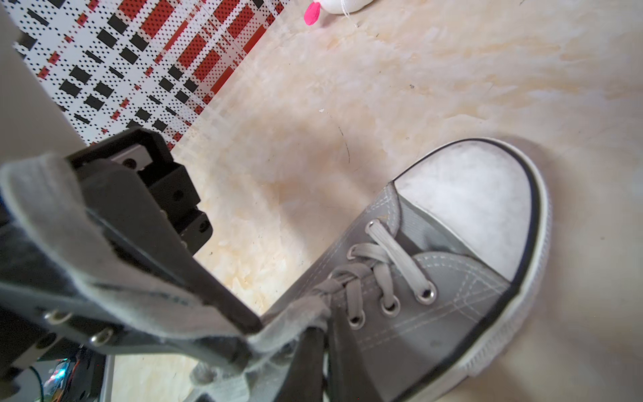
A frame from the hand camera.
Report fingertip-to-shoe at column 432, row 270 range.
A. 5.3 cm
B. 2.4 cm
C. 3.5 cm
A
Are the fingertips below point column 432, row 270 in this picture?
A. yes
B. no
A
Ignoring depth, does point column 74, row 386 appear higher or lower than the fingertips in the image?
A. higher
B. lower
B
